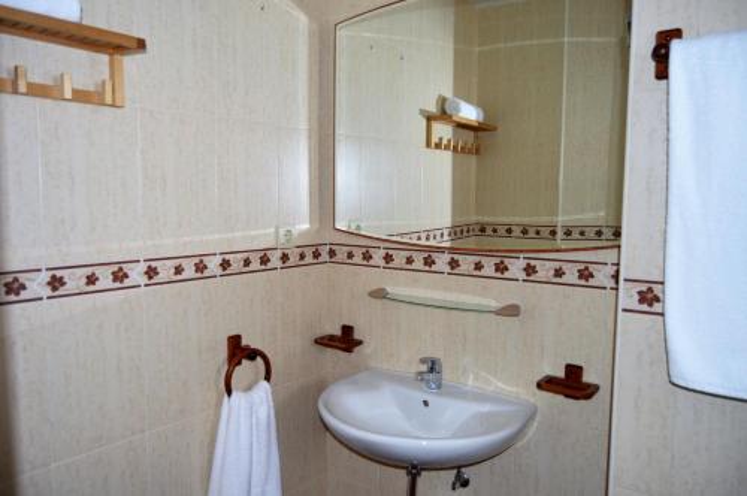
Ignore everything else; how wide is the wooden towel ring holder? Answer in centimetres. A rough figure will do. Format: JSON

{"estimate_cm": 16}

Let me know the length of the bathroom sink. Answer in centimetres. A rough figure will do. Format: JSON

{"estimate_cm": 55}

Work out how far the wooden towel ring holder located at (242, 356) is from the bathroom sink located at (422, 420). Answer in centimetres. A rough figure will do. Format: JSON

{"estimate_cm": 52}

